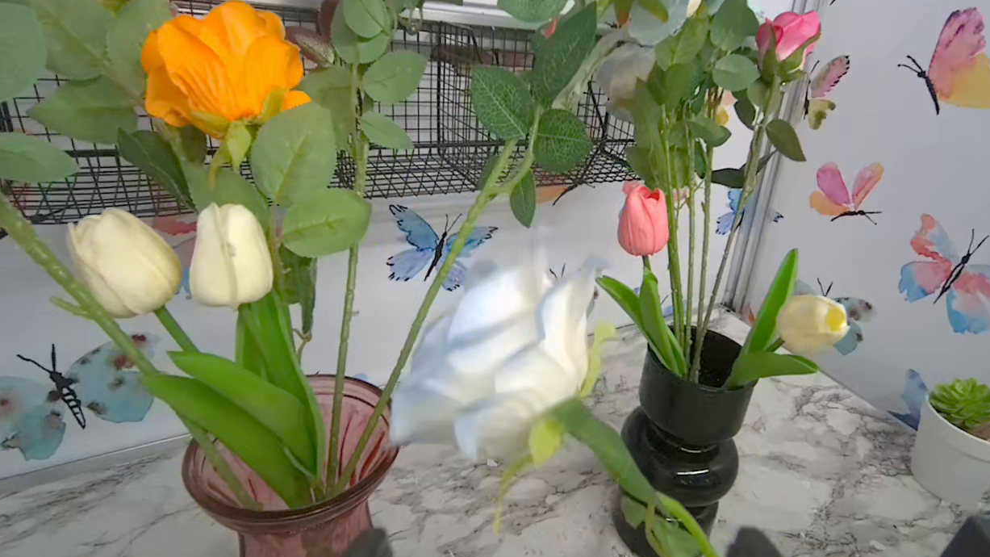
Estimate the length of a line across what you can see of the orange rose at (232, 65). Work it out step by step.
True size ≈ 7.5 cm
Edge pixels: (167, 124), (281, 22)
Apparent size = sqrt((281 - 167)^2 + (124 - 22)^2) = 153 px
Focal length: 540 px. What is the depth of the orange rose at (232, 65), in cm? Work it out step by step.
Depth = focal length * true size / apparent size = 540 * 7.5 / 153 = 26.5 cm
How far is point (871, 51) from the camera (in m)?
0.771
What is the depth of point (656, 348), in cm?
43.4
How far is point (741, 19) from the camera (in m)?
0.494
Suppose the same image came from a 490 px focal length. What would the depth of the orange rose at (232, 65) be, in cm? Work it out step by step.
Depth = focal length * true size / apparent size = 490 * 7.5 / 153 = 24.0 cm
